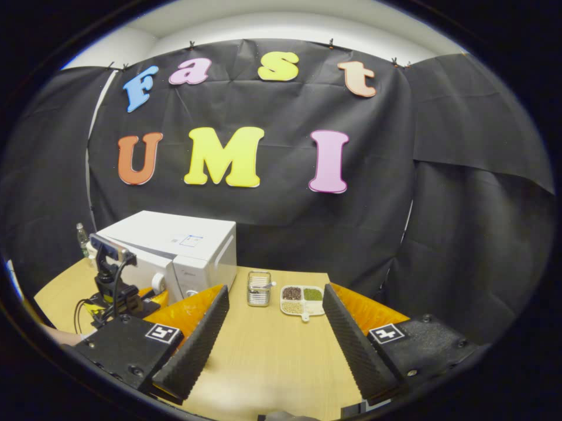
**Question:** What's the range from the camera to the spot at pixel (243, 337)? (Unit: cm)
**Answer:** 39.9

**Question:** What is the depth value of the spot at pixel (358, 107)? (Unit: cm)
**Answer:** 69.2

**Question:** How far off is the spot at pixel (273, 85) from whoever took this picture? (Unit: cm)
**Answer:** 69.0

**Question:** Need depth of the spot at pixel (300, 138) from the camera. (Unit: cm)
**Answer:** 76.2

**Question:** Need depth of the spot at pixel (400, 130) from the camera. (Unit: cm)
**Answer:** 69.0

